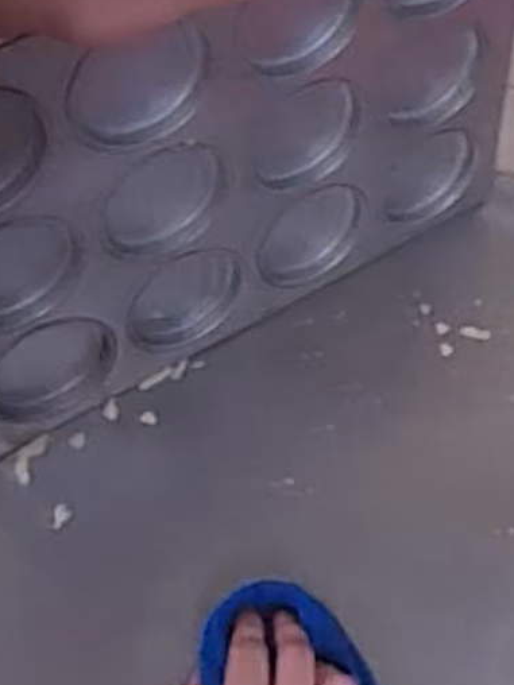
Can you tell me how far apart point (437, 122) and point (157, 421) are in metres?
0.306

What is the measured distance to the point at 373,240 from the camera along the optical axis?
84.4 centimetres

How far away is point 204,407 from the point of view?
0.808m

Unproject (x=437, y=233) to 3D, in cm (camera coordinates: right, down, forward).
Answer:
(15.0, -9.0, 87.9)

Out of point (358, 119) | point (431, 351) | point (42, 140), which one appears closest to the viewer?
point (42, 140)

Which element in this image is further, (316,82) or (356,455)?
(356,455)

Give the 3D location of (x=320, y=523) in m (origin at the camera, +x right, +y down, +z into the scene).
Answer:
(0.045, 0.125, 0.761)

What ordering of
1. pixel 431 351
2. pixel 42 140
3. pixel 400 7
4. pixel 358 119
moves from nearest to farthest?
pixel 42 140 < pixel 400 7 < pixel 358 119 < pixel 431 351

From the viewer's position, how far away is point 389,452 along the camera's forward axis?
78.0cm

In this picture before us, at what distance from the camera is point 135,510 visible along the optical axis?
0.774m

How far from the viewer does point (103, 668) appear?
715 millimetres

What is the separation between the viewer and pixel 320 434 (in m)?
0.792

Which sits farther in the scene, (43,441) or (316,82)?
(43,441)

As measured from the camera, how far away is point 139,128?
2.076 feet

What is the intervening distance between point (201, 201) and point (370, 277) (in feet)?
0.628

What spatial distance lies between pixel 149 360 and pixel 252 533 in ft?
0.492

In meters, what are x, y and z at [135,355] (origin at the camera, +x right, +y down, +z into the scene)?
(-0.090, 0.009, 0.803)

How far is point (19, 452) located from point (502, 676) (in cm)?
36.3

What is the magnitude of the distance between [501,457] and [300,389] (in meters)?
0.155

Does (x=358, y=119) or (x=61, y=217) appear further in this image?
(x=358, y=119)

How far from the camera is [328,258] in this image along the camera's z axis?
832 mm

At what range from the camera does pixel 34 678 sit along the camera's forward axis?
0.716 m

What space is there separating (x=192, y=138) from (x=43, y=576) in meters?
0.317
